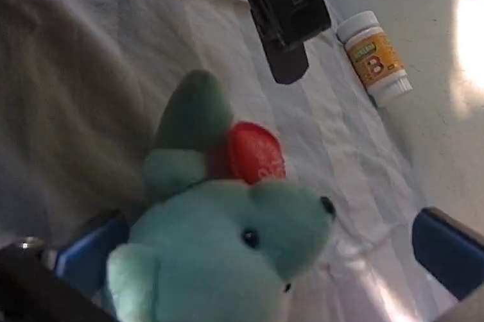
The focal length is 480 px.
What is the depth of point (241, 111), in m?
0.301
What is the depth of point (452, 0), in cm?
58.4
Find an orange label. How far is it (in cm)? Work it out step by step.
Position in the image: (373, 58)
Endpoints: (354, 68), (394, 48)
Size in the image = √((394 − 354)² + (68 − 48)²) = 45 px
True size ≈ 5.2 cm
Distance from the camera = focal length × true size / size in the image = 480 × 5.2 / 45 = 55.5 cm
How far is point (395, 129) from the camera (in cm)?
59.3
